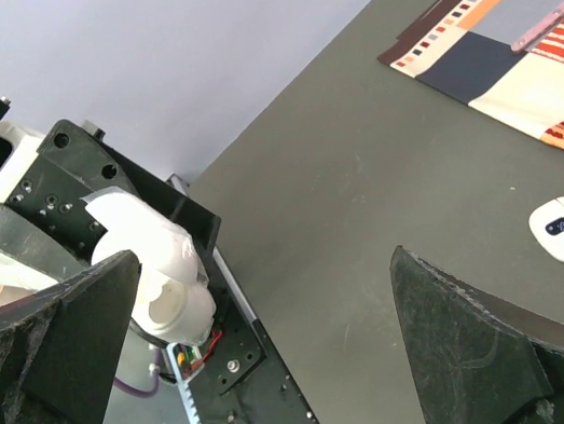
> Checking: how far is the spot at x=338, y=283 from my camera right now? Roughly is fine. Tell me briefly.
Roughly 46 centimetres.
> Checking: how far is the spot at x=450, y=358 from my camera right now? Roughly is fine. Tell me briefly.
Roughly 10 centimetres.
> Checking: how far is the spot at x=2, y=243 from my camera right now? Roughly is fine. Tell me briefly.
Roughly 20 centimetres.
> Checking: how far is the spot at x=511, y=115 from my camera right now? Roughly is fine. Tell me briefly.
Roughly 43 centimetres.
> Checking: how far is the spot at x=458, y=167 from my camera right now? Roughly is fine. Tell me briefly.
Roughly 45 centimetres.
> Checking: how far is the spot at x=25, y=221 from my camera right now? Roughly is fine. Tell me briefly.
Roughly 21 centimetres.
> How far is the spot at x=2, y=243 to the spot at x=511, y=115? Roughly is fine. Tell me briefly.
Straight line: 45 centimetres.
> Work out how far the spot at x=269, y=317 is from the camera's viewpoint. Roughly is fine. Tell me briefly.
About 49 centimetres from the camera.
